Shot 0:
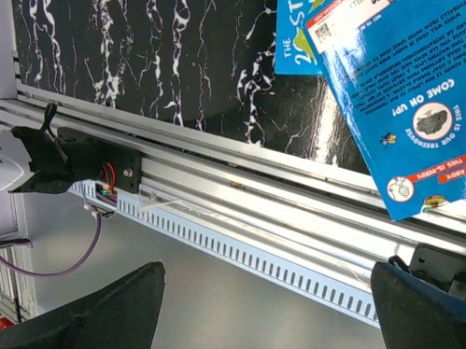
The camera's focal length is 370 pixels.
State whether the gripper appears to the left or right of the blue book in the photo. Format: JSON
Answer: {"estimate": "left"}
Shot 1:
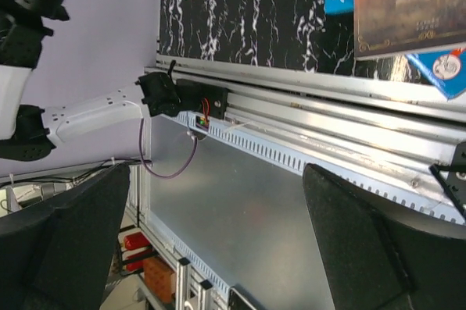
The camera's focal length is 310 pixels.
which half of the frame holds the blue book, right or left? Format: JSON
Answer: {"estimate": "right"}
